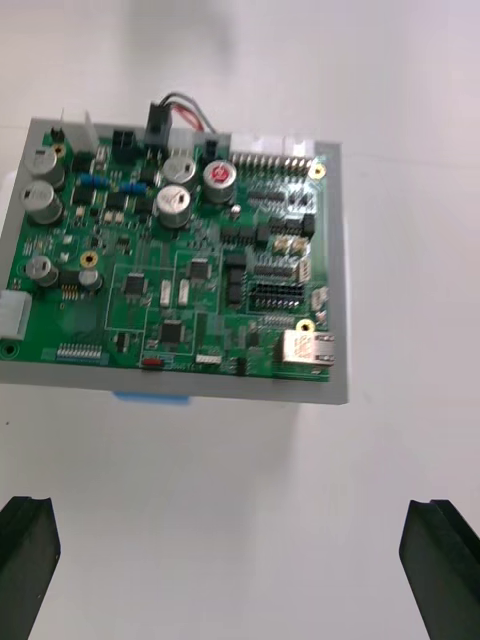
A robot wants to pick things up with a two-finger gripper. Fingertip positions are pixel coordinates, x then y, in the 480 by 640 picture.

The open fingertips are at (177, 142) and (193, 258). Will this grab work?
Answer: Yes

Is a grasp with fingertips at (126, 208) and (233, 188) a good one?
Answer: No

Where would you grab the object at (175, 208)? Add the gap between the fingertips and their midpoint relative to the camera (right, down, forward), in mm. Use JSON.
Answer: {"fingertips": [[155, 165], [204, 228]], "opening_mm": 50, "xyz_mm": [-31, -71, 222]}

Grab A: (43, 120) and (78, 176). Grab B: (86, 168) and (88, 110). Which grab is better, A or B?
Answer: B

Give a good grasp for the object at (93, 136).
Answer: [[53, 151], [112, 127]]

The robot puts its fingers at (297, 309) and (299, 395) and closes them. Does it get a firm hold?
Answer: Yes

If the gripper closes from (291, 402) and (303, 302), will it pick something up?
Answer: Yes

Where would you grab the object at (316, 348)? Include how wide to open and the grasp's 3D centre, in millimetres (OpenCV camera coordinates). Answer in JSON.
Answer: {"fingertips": [[302, 389], [305, 315]], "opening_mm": 39, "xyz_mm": [35, 16, 201]}

